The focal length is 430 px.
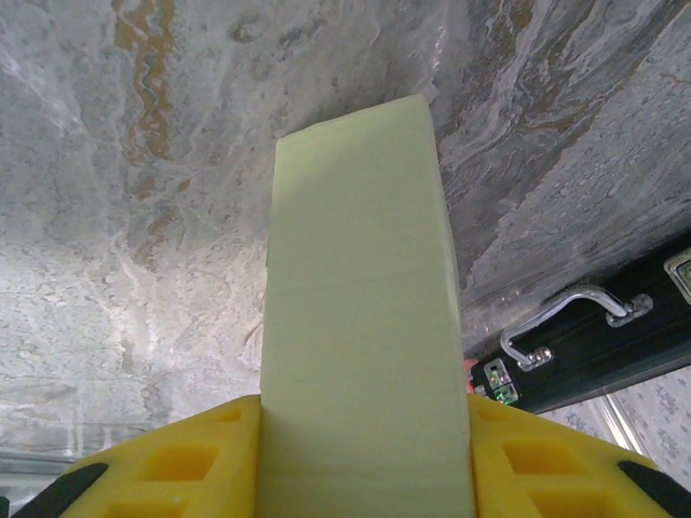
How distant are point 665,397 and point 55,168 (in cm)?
88.9

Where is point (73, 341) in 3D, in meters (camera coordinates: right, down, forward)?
(-0.114, 0.034, 0.173)

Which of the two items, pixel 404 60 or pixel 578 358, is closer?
pixel 404 60

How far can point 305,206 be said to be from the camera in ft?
0.30

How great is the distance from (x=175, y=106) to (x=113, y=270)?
7.1 cm

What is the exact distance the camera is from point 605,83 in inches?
4.92

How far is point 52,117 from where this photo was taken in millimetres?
87

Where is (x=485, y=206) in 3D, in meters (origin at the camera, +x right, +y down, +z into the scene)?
(0.054, -0.021, 0.170)

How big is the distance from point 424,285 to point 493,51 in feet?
0.21

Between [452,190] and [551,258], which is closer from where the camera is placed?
[452,190]

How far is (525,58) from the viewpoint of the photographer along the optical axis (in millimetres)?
108

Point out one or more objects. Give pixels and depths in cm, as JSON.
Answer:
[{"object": "box", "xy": [362, 324], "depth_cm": 8.1}]

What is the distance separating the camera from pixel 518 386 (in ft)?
1.26

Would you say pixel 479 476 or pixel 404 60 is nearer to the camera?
pixel 479 476

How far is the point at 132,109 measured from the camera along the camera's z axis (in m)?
0.09

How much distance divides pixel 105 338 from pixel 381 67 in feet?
0.52

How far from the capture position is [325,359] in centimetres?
8.1

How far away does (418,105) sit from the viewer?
3.67 inches
